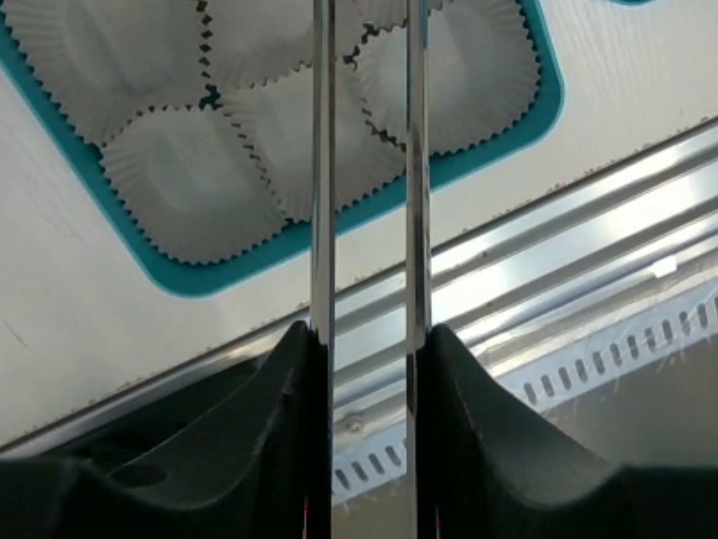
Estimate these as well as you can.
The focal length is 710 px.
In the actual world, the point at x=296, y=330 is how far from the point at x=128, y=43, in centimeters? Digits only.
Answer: 17.3
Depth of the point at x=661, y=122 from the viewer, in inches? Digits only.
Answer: 13.5
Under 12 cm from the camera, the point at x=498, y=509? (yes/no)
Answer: yes
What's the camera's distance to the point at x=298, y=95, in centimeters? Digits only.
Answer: 28.4
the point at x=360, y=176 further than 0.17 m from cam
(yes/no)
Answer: yes
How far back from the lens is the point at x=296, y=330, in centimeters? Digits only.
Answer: 14.7
